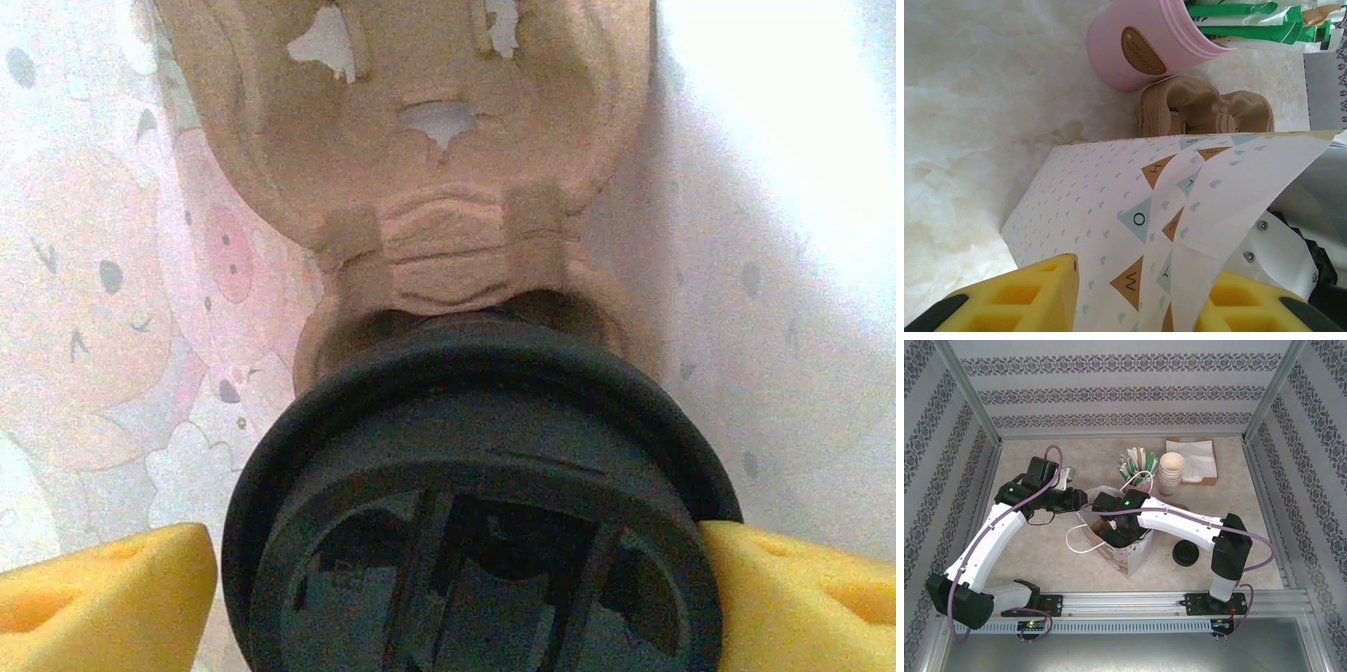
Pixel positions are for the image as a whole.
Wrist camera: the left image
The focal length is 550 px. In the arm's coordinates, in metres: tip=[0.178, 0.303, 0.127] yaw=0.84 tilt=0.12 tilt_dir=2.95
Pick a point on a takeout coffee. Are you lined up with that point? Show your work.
Takeout coffee: at (478, 531)
Where the gripper would land: (451, 550)
Gap right in the image ~ 0.004 m
Gap up in the image ~ 0.015 m
Image right, in the arm's axes = (cos(yaw), sin(yaw)) = (cos(0.84), sin(0.84)) = (0.667, 0.745)
Image up, in the arm's axes = (-sin(yaw), cos(yaw)) = (-0.745, 0.667)
Move = gap right * image right + gap up * image up = 0.004 * (0.667, 0.745) + 0.015 * (-0.745, 0.667) = (-0.009, 0.013) m
New position = tip + move = (0.178, 0.303) + (-0.009, 0.013) = (0.169, 0.316) m
Length of the move = sqrt((-0.009)**2 + 0.013**2) = 0.016 m
Lined up (within 0.02 m)? 0.016 < 0.02, so yes
